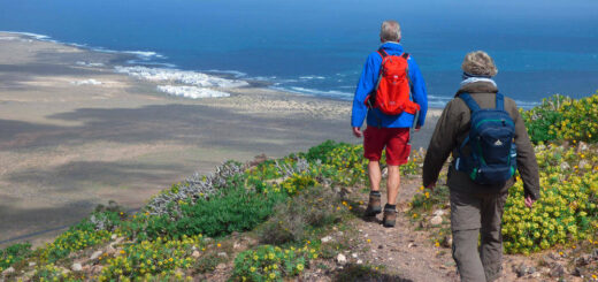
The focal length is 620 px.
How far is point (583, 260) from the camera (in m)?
5.373
